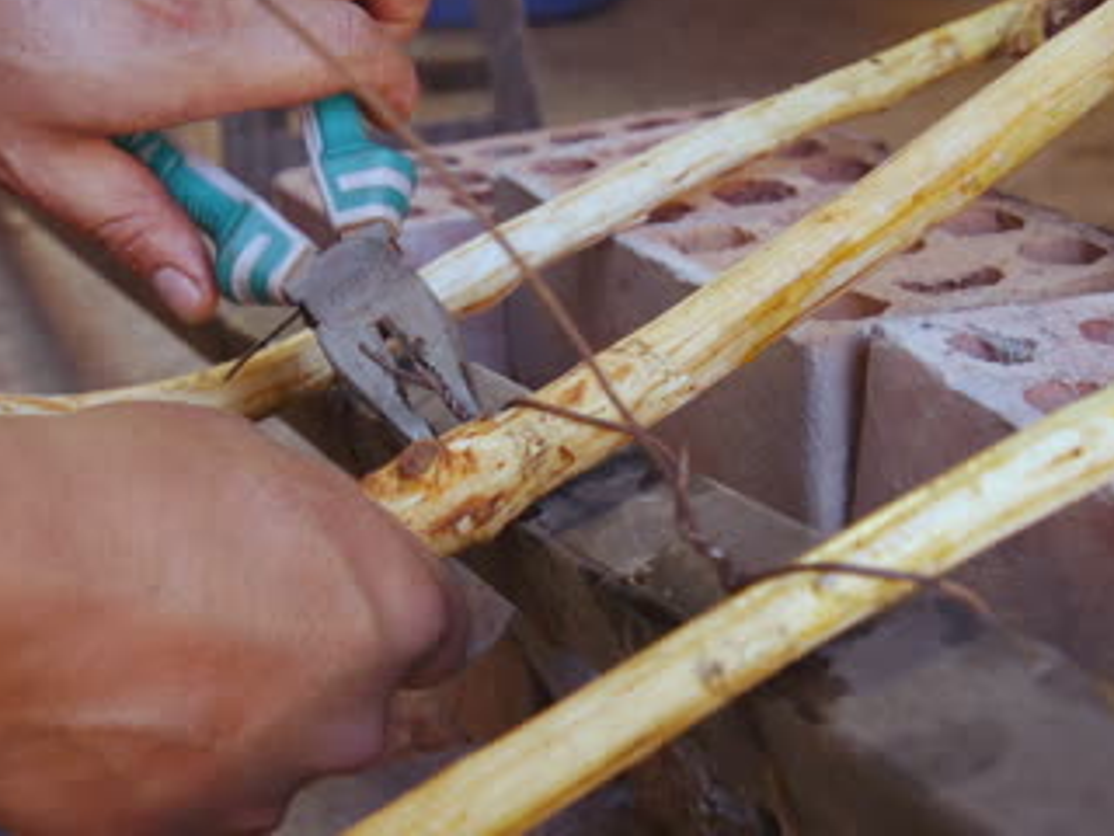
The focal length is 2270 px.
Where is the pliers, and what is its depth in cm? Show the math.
Position in the image: (339, 276)
Endpoints: (161, 134), (475, 416)
Apparent size = √((475 - 161)² + (416 - 134)²) = 422 px
True size ≈ 13.1 cm
Depth = focal length × true size / apparent size = 2270 × 13.1 / 422 = 70.5 cm
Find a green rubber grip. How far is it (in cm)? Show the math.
Position in the image: (228, 221)
Endpoints: (140, 134), (290, 301)
Apparent size = √((290 - 140)² + (301 - 134)²) = 224 px
True size ≈ 7.1 cm
Depth = focal length × true size / apparent size = 2270 × 7.1 / 224 = 72.0 cm
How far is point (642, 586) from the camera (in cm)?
61.8
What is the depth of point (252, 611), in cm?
58.3
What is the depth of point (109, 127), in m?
0.73
